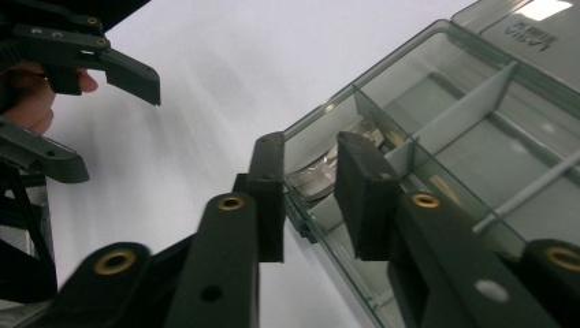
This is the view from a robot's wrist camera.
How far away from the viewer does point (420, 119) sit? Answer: It's roughly 7.5in from the lens.
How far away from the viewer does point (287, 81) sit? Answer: It's roughly 9.5in from the lens.
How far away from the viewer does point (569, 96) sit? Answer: It's roughly 5.3in from the lens.
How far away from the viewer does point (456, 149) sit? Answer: It's roughly 6.9in from the lens.
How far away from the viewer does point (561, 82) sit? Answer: It's roughly 5.3in from the lens.
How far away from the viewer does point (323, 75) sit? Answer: It's roughly 9.1in from the lens.
